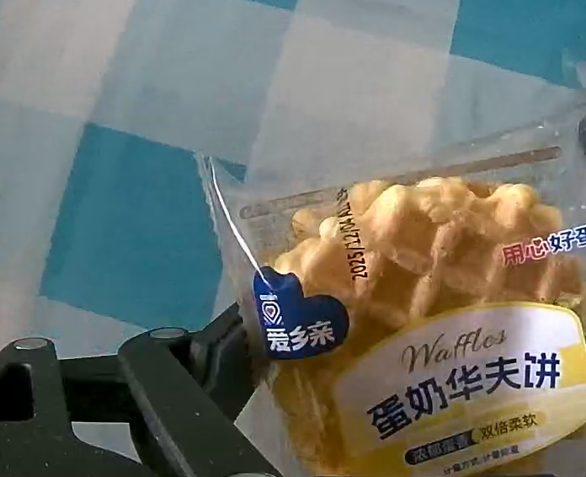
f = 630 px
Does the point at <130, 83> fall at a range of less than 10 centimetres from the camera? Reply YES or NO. NO.
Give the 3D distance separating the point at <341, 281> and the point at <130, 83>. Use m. 0.121 metres.
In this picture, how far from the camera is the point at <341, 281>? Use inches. 4.9 inches.
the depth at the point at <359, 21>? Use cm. 21.1 centimetres.
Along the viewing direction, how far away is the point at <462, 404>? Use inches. 4.6 inches.
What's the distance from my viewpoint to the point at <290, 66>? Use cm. 20.7 centimetres.
